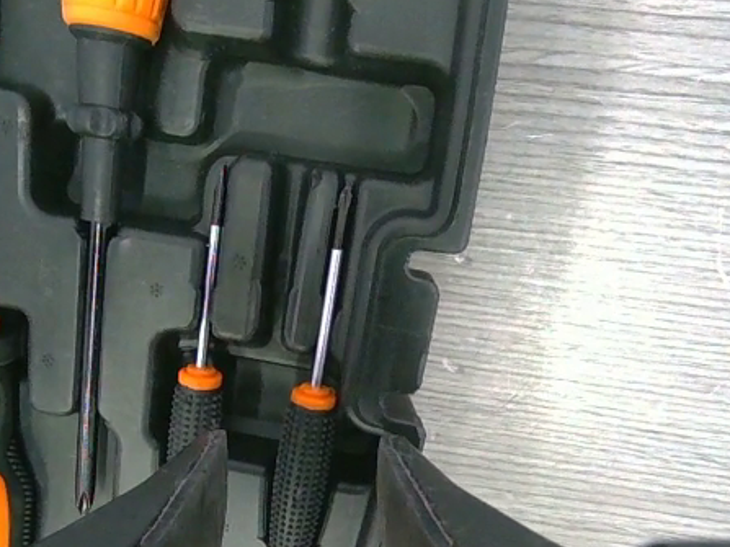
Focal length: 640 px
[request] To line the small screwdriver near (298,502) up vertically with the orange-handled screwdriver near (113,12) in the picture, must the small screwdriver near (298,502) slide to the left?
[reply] Yes
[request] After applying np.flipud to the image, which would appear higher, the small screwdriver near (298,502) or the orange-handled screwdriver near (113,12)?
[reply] The small screwdriver
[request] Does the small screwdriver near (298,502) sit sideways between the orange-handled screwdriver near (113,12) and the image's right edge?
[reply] Yes
